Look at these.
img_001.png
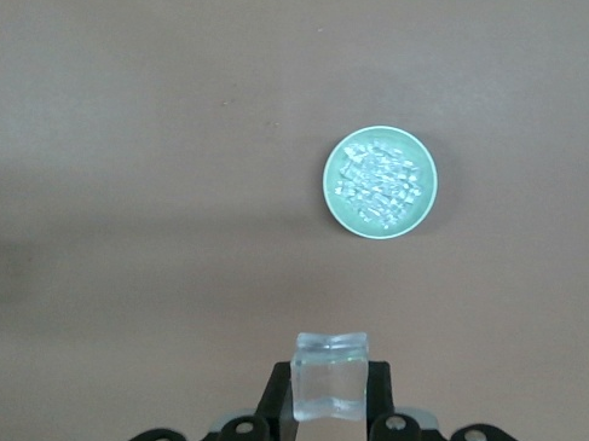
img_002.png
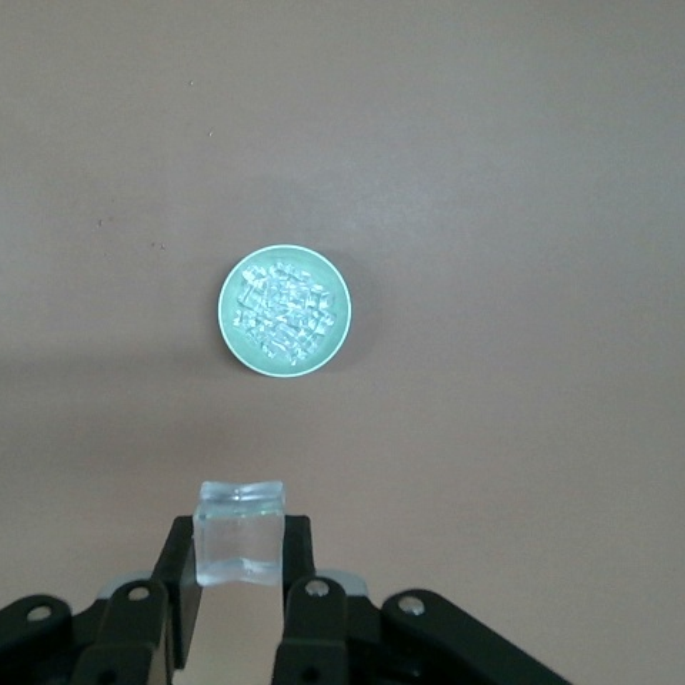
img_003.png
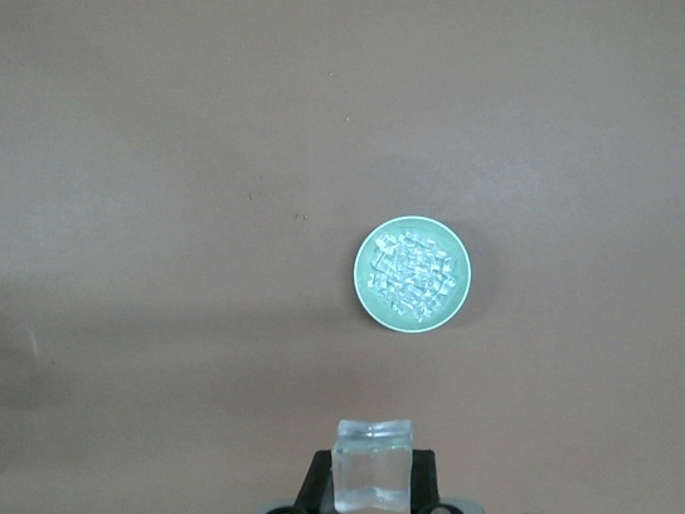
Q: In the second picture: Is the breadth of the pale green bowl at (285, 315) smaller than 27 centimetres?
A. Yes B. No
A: A
